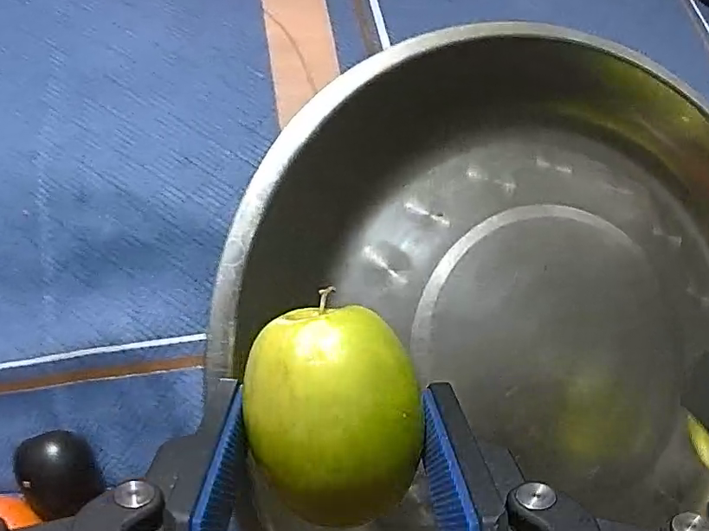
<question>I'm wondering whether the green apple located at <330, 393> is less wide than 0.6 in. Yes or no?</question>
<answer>no</answer>
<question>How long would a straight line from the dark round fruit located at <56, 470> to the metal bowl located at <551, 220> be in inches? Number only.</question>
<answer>7.4</answer>
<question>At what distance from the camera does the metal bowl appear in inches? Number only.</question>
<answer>7.3</answer>
